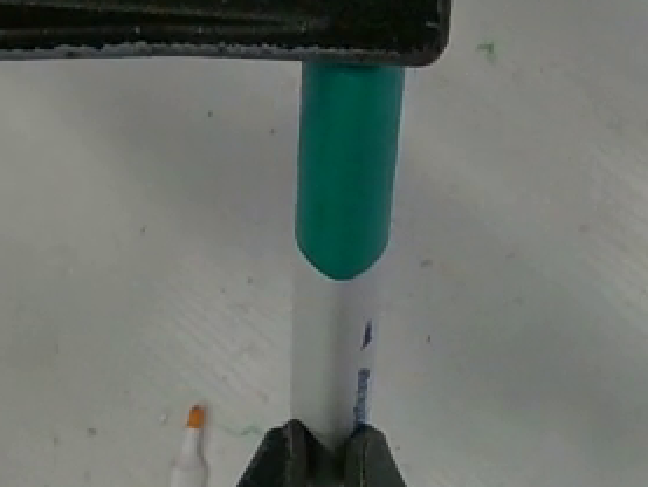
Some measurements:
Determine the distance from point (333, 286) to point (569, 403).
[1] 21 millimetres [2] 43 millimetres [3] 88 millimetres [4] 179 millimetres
4
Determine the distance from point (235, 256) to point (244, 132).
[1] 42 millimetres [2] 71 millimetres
1
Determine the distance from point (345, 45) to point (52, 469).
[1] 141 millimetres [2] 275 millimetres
2
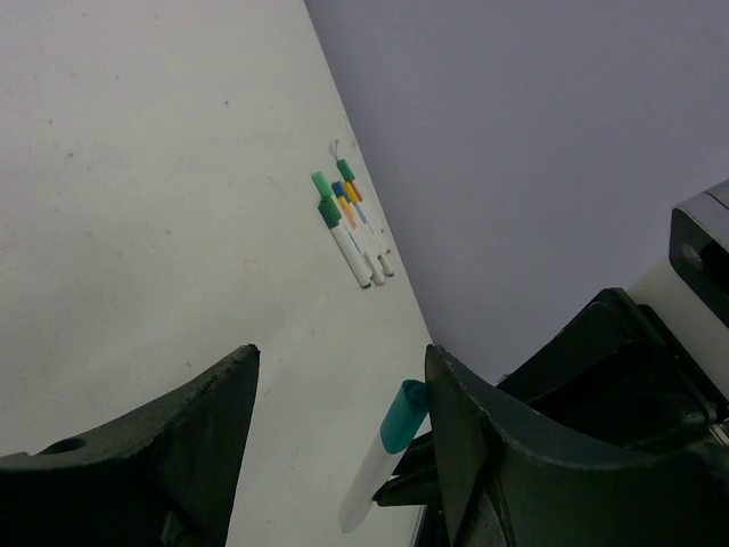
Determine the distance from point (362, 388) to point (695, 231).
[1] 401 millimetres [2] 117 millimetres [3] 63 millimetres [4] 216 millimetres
1
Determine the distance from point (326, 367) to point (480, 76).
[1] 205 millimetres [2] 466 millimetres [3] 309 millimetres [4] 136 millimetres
2
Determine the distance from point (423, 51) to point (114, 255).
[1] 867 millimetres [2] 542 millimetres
2
